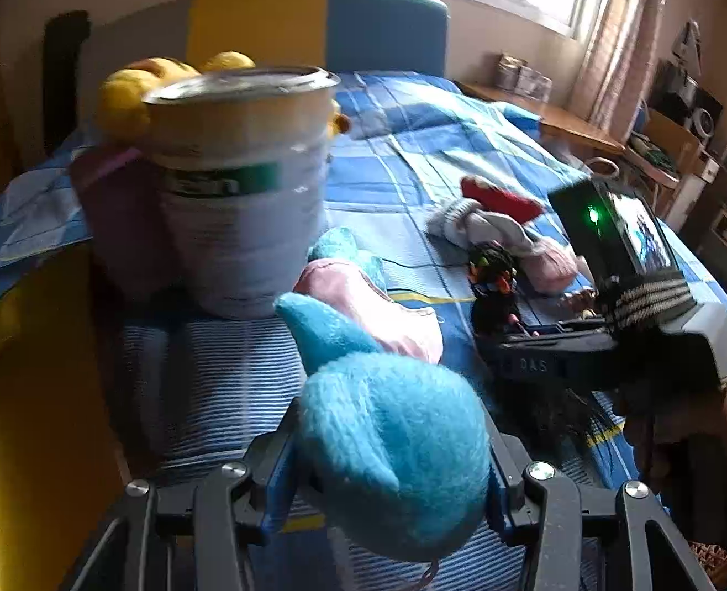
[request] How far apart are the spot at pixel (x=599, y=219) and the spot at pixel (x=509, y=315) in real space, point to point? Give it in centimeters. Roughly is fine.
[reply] Roughly 12 centimeters
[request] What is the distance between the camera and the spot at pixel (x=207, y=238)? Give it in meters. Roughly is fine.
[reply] Roughly 0.19 meters
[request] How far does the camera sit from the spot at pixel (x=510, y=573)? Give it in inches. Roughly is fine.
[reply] Roughly 5 inches
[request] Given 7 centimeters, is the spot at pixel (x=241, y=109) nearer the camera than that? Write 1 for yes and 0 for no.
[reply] 0
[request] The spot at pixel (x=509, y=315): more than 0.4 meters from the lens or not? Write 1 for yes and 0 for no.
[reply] 0
